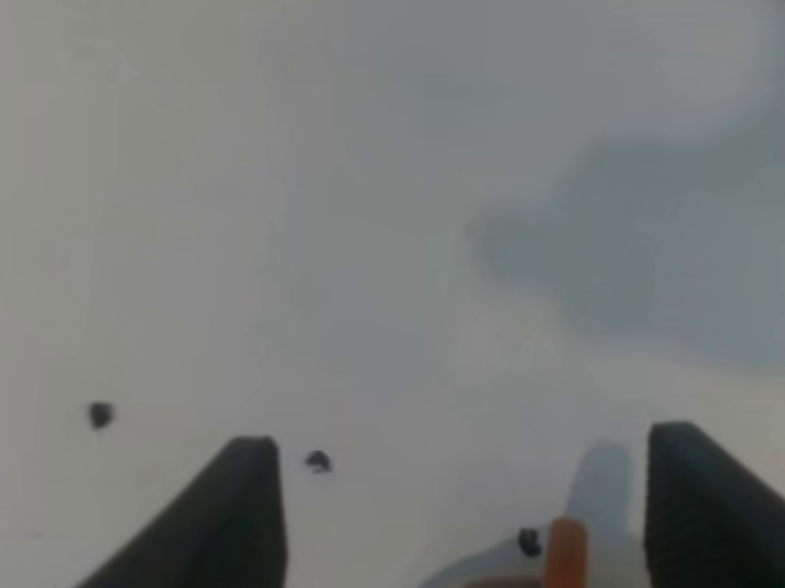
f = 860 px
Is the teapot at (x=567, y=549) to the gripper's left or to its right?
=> Easy: right.
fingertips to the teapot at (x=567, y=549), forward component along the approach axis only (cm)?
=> Looks like 10.3 centimetres.
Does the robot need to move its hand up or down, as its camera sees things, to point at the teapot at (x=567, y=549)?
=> Down, as the camera sees it.
